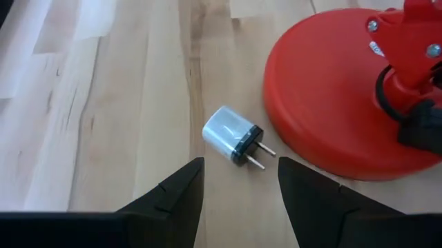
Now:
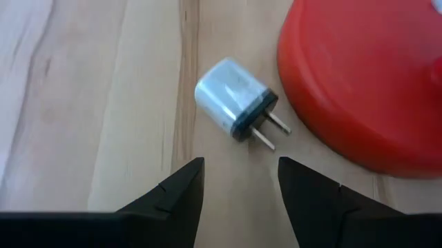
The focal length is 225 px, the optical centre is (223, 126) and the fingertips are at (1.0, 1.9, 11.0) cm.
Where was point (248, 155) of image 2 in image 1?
[247, 176]
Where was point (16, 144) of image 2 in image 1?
[75, 183]
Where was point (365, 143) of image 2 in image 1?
[332, 157]
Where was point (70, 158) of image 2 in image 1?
[114, 191]
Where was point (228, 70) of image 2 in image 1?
[224, 114]
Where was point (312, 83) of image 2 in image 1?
[287, 116]
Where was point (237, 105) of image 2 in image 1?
[233, 139]
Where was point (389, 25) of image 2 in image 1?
[340, 66]
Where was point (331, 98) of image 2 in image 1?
[303, 126]
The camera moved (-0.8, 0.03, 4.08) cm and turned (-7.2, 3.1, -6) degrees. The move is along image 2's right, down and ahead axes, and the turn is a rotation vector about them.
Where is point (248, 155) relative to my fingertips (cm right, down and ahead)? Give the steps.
In image 1: (247, 176)
Lens distortion: small
Corrected for the turn = (247, 176) rotated by (7.2, -3.1, 6) degrees = (231, 148)
Shift in x = 231 − 248 = -17 px
Pixels from centre = 231 − 223 = 8 px
Depth = (focal length × move right − pixels from centre × move ahead) / shift = (225 × (-0.8) − 8 × 4.08) / (-17) = (-180 − 32.64) / (-17) = -212.64 / (-17) = 12.5 cm
Right of the camera = (x − centre x) × depth / focal length = (248 − 223) × 12.5 / 225 = 1.4 cm
Down from the camera = (y − centre y) × depth / focal length = (155 − 126) × 12.5 / 225 = 1.6 cm
Offset = (right, down, depth) − fingertips = (1.4, 1.6, 12.5) − (1.0, 1.9, 11.0) = (0.4, -0.3, 1.5) cm
Is that point where the fingertips would close? no
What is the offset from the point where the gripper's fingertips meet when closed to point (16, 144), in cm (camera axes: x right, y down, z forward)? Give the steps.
In image 1: (75, 183)
Lens distortion: small
Corrected for the turn = (75, 183) rotated by (7.2, -3.1, 6) degrees = (56, 139)
Shift in x = 56 − 16 = 40 px
Pixels from centre = 56 − 223 = -167 px
Depth = (focal length × move right − pixels from centre × move ahead) / shift = (225 × (-0.8) − (-167) × 4.08) / 40 = (-180 − (-681.36)) / 40 = 501.36 / 40 = 12.5 cm
Right of the camera = (x − centre x) × depth / focal length = (16 − 223) × 12.5 / 225 = -11.5 cm
Down from the camera = (y − centre y) × depth / focal length = (144 − 126) × 12.5 / 225 = 1.0 cm
Offset = (right, down, depth) − fingertips = (-11.5, 1.0, 12.5) − (1.0, 1.9, 11.0) = (-12.5, -0.9, 1.5) cm
Is that point where the fingertips would close? no
